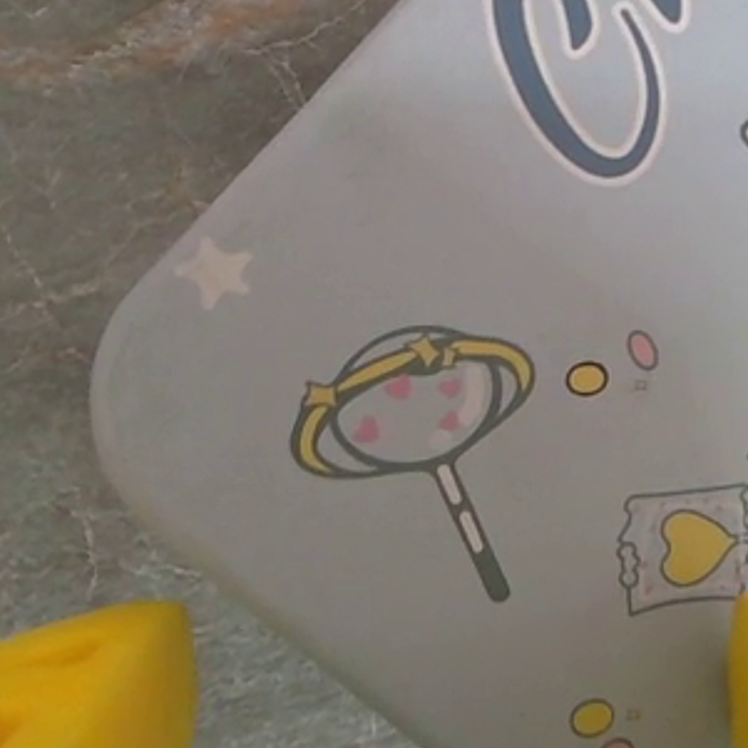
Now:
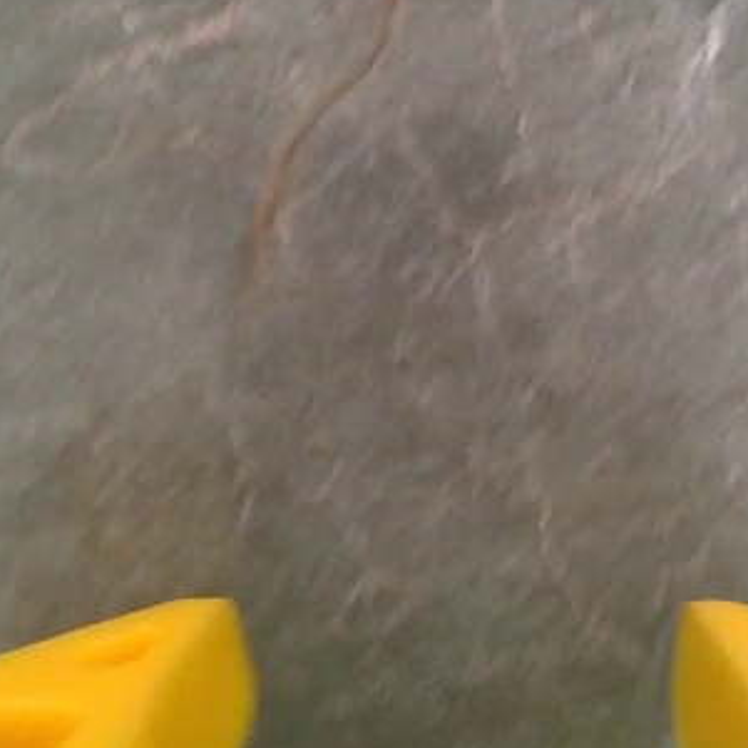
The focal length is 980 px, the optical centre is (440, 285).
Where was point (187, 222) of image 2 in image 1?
[66, 402]
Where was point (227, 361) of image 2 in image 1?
[86, 488]
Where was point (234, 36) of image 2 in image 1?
[101, 291]
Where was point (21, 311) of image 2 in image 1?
out of view
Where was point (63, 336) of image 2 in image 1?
out of view
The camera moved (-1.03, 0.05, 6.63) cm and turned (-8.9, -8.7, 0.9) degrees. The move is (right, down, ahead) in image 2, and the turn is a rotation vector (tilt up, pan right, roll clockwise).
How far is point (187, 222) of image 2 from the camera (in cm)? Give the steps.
Same point in image 1: (66, 402)
Lens distortion: small
Without the rotation = (66, 402) rotated by (8.9, 8.7, -0.9) degrees = (231, 252)
Disparity in x = 231 - 187 = 44 px
Pixels from centre = 231 - 440 = -209 px
Depth = (focal length * move right - pixels from centre * move ahead) / disparity = (980 * (-1.03) - (-209) * 6.63) / 44 = (-1009.4 - (-1385.67)) / 44 = 376.27 / 44 = 8.6 cm
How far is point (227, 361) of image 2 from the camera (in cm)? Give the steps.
Same point in image 1: (86, 488)
Lens distortion: small
Without the rotation = (86, 488) rotated by (8.9, 8.7, -0.9) degrees = (254, 332)
Disparity in y = 332 - 361 = -29 px
Pixels from centre = 332 - 285 = 47 px
Depth = (focal length * move down - pixels from centre * move ahead) / disparity = (980 * 0.05 - 47 * 6.63) / (-29) = (49 - 311.61) / (-29) = -262.61 / (-29) = 9.1 cm
